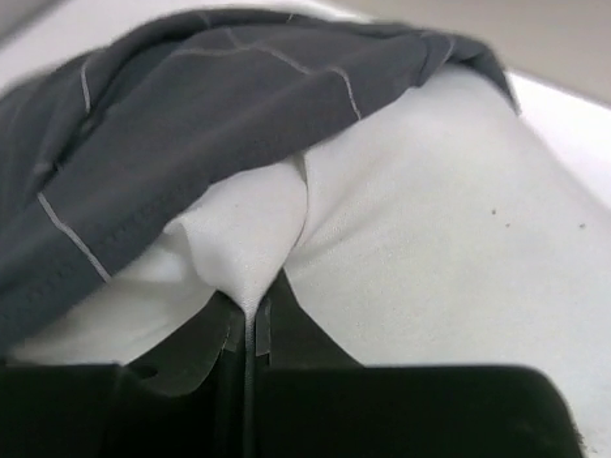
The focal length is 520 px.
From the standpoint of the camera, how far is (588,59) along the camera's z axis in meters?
0.455

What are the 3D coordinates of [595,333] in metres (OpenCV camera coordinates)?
(0.168, 0.060, 0.309)

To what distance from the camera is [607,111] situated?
469 millimetres

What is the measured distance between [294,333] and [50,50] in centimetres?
60.4

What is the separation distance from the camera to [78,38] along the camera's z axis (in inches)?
22.75

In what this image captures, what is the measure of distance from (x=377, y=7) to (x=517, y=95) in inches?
7.03

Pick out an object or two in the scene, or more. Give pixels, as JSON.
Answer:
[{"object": "pillowcase", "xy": [158, 131]}]

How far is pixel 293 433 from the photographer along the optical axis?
0.104 ft

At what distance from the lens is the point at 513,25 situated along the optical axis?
1.549 ft

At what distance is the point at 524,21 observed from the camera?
0.464m

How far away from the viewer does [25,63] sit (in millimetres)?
561

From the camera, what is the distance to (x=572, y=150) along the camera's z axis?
44.9 cm

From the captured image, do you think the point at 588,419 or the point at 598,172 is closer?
the point at 588,419

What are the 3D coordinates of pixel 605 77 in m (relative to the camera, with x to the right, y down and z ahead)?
(0.263, -0.134, 0.459)

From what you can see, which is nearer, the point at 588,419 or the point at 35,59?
the point at 588,419

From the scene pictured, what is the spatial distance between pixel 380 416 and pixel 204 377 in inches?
1.70

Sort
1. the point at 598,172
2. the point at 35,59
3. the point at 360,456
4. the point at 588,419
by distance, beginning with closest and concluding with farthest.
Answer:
the point at 360,456, the point at 588,419, the point at 598,172, the point at 35,59
